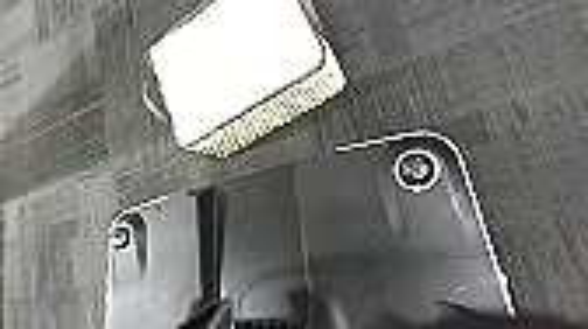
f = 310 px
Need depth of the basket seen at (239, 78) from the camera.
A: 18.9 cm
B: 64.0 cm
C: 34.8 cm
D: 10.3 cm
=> B
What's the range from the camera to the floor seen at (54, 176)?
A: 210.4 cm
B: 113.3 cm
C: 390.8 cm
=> B
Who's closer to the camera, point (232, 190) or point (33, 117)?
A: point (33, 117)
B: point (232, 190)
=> B
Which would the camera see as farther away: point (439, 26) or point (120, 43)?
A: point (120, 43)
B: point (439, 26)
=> A
